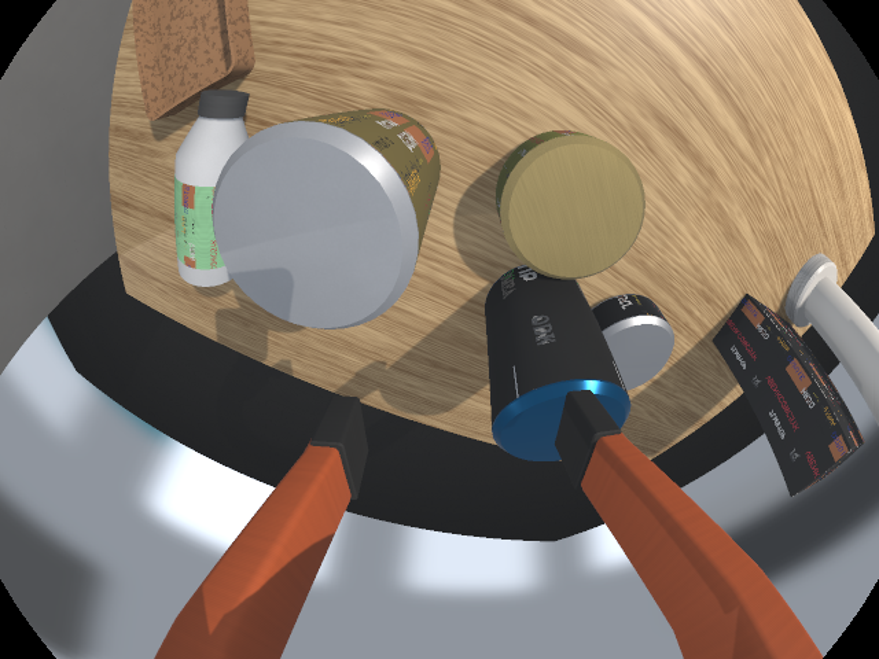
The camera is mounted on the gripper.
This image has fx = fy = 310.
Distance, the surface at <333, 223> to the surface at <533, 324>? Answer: 11.3 cm
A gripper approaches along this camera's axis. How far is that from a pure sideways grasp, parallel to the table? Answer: 49 deg
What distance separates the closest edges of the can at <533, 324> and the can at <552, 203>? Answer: 0.4 cm
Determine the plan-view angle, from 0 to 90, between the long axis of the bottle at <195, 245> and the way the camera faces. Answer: 20 deg
